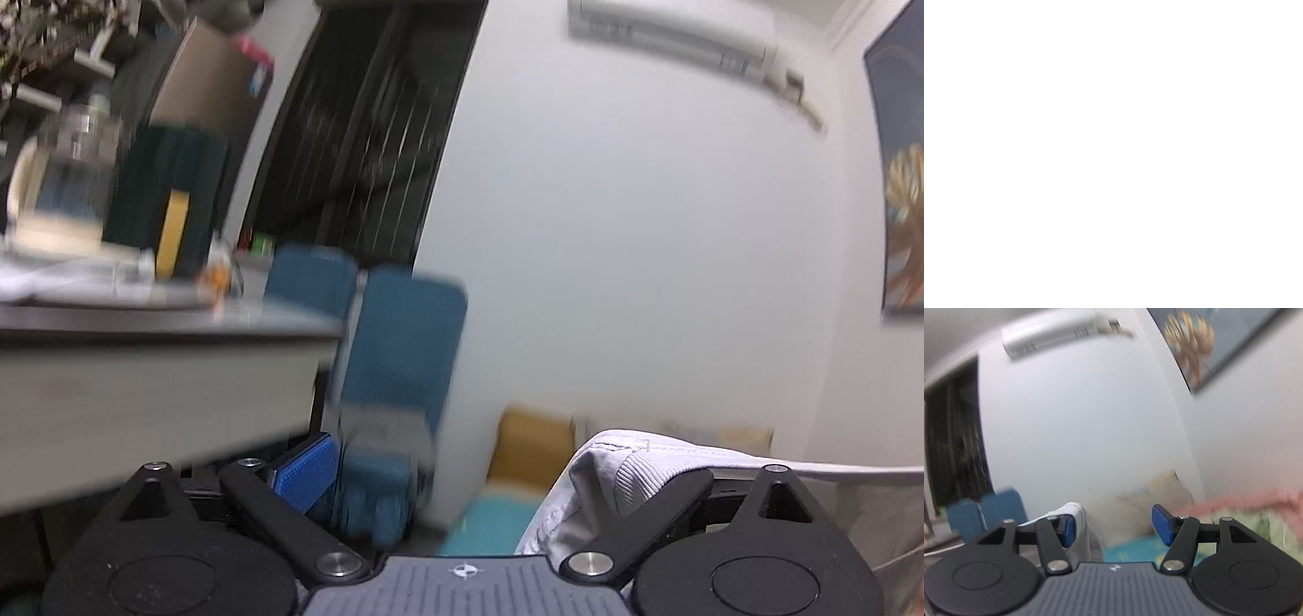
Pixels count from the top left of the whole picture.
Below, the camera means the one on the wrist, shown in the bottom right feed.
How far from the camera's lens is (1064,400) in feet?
4.539

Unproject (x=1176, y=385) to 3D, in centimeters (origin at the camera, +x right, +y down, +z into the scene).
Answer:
(44.9, -54.9, 129.7)

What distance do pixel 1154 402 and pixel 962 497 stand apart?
1.806 metres

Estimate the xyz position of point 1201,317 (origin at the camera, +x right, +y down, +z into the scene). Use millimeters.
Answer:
(434, -720, 724)

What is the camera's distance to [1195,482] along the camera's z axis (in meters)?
1.382

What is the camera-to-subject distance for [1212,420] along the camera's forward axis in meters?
1.022

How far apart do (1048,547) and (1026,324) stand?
177.5 centimetres

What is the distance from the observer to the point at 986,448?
52.17 inches

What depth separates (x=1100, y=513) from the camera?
3.819 ft

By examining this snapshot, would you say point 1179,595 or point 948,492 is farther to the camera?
point 948,492

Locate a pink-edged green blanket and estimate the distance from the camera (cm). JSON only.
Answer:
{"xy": [1273, 517], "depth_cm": 45.6}

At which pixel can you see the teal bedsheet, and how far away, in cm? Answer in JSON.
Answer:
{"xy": [1134, 549], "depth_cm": 93.7}

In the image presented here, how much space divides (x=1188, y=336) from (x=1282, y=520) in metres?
1.017

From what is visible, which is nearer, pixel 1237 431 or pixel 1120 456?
pixel 1237 431

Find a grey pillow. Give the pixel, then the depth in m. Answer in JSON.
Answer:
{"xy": [1131, 517], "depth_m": 1.111}

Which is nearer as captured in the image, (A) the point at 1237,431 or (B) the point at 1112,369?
(A) the point at 1237,431

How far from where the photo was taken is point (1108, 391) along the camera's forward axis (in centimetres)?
140.4

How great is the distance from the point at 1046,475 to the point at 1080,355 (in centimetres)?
97.9

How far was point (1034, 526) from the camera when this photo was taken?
89 millimetres

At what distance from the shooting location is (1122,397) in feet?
4.609
